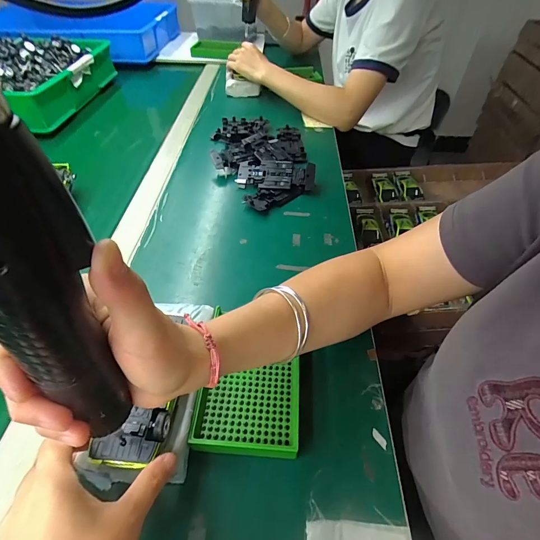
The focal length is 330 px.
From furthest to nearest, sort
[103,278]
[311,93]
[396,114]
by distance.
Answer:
[396,114] → [311,93] → [103,278]

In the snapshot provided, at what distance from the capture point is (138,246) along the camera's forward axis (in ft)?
1.505

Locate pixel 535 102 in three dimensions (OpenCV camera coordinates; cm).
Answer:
(86.5, -54.6, 108.3)

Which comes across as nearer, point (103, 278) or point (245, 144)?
point (103, 278)

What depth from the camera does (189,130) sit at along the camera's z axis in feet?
2.380

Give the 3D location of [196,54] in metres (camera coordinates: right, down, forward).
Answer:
(-0.218, -0.639, 0.984)

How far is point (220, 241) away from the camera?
465mm

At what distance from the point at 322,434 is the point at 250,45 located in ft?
2.620

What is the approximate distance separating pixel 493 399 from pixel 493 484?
1.82 inches

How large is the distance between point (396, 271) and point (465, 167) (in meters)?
0.737

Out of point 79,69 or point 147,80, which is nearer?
point 79,69

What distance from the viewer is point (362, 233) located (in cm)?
71.3

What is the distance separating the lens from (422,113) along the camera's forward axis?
84.5cm

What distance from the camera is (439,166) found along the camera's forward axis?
849 mm

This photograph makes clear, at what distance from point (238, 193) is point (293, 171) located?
9.7 cm

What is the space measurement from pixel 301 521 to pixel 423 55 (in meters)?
0.877

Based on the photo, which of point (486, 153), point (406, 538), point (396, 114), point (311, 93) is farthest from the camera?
point (486, 153)

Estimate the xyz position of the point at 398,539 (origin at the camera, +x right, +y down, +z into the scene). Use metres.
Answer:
(0.096, 0.201, 0.248)

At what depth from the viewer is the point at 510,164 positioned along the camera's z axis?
85.1 cm

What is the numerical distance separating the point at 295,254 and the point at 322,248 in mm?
38

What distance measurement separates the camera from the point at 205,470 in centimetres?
27.4

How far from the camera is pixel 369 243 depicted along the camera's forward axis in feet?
2.314

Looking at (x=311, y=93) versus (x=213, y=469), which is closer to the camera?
(x=213, y=469)
